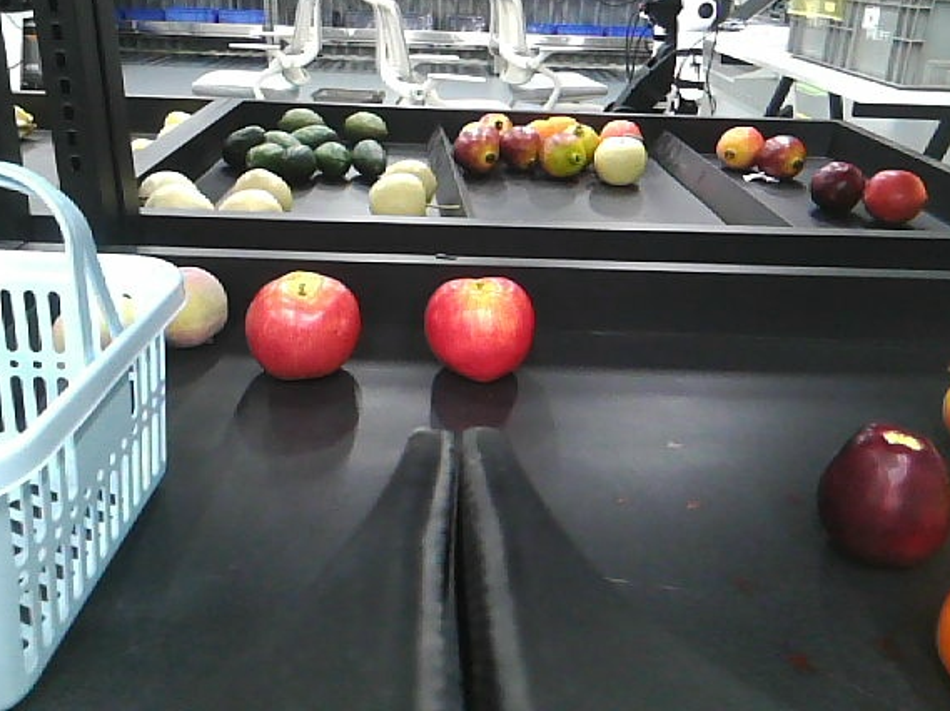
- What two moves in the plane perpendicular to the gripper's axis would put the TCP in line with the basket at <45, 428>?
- 178 millimeters left, 119 millimeters down
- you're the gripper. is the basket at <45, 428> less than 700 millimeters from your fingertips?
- yes
